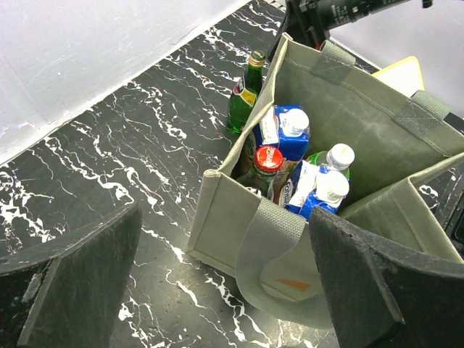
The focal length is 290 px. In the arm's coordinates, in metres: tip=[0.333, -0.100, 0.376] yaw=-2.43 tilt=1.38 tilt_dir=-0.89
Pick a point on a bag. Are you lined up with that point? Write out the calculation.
Bag: at (257, 242)
Where the gripper would land if lowered vertically: (195, 293)
Offset right in the image ≈ 0.041 m
Offset up in the image ≈ 0.012 m
Image right, in the arm's axes = (cos(yaw), sin(yaw)) = (cos(-2.43), sin(-2.43)) = (-0.757, -0.653)
Image up, in the arm's axes = (-sin(yaw), cos(yaw)) = (0.653, -0.757)
Move = offset right × image right + offset up × image up = 0.041 × (-0.757, -0.653) + 0.012 × (0.653, -0.757) = (-0.023, -0.036) m
Goal = tip + move = (0.333, -0.100) + (-0.023, -0.036) = (0.310, -0.136) m
Length of the move = √((-0.023)² + (-0.036)²) = 0.043 m
Lined up (within 0.02 m)? 0.043 ≥ 0.02, so no
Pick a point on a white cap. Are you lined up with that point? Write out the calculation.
White cap: at (341, 156)
Where the gripper would land if lowered vertically: (195, 293)
Offset right in the image ≈ 0.164 m
Offset up in the image ≈ 0.138 m
Image right, in the arm's axes = (cos(yaw), sin(yaw)) = (cos(-2.43), sin(-2.43)) = (-0.757, -0.653)
Image up, in the arm's axes = (-sin(yaw), cos(yaw)) = (0.653, -0.757)
Move = offset right × image right + offset up × image up = 0.164 × (-0.757, -0.653) + 0.138 × (0.653, -0.757) = (-0.034, -0.212) m
Goal = tip + move = (0.333, -0.100) + (-0.034, -0.212) = (0.299, -0.312) m
Length of the move = √((-0.034)² + (-0.212)²) = 0.215 m
Lined up (within 0.02 m)? 0.215 ≥ 0.02, so no
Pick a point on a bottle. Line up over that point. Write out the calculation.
Bottle: at (243, 96)
Where the gripper would land if lowered vertically: (195, 293)
Offset right in the image ≈ 0.066 m
Offset up in the image ≈ 0.326 m
Image right, in the arm's axes = (cos(yaw), sin(yaw)) = (cos(-2.43), sin(-2.43)) = (-0.757, -0.653)
Image up, in the arm's axes = (-sin(yaw), cos(yaw)) = (0.653, -0.757)
Move = offset right × image right + offset up × image up = 0.066 × (-0.757, -0.653) + 0.326 × (0.653, -0.757) = (0.163, -0.290) m
Goal = tip + move = (0.333, -0.100) + (0.163, -0.290) = (0.496, -0.390) m
Length of the move = √(0.163² + (-0.290)²) = 0.333 m
Lined up already (within 0.02 m)? 0.333 ≥ 0.02, so no
